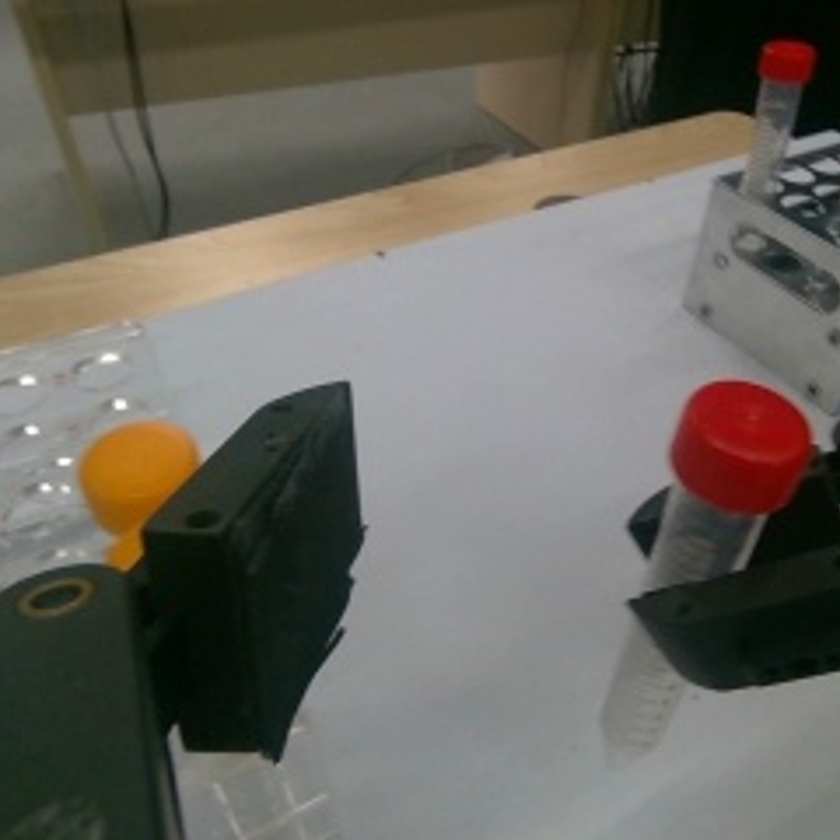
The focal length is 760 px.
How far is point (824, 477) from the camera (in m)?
0.16
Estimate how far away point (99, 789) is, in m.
0.05
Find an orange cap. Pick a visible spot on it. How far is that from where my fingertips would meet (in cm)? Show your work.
Where the fingertips would meet: pixel (602, 433), depth: about 11.2 cm
Orange cap: pixel (141, 460), depth: about 13.8 cm
Ahead = object depth - fingertip depth = 13.8 - 11.2 = 2.6 cm
Right of the fingertips: about -8.2 cm
Down from the fingertips: about 0.5 cm
Distance = sqrt(ahead^2 + right^2 + down^2) = sqrt(2.6^2 + (-8.2)^2 + 0.5^2) = 8.6 cm
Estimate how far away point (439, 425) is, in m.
0.33
